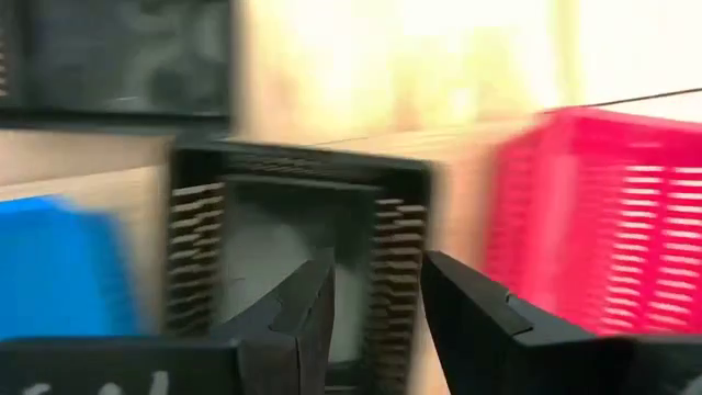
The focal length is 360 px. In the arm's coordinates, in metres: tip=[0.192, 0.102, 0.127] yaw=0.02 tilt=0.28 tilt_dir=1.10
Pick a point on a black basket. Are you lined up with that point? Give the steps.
Black basket: pixel (296, 219)
Going straight down, the gripper lands at: (346, 215)
Offset right in the image ≈ -0.027 m
Offset up in the image ≈ -0.002 m
Image right, in the arm's axes = (cos(yaw), sin(yaw)) = (cos(0.02), sin(0.02)) = (1.000, 0.020)
Image up, in the arm's axes = (-sin(yaw), cos(yaw)) = (-0.020, 1.000)
Move = offset right * image right + offset up * image up = -0.027 * (1.000, 0.020) + (-0.002) * (-0.020, 1.000) = (-0.027, -0.003) m
Target = tip + move = (0.192, 0.102) + (-0.027, -0.003) = (0.165, 0.099) m
Length of the move = sqrt((-0.027)^2 + (-0.003)^2) = 0.027 m
Lined up (within 0.02 m)? 0.027 >= 0.02, so no
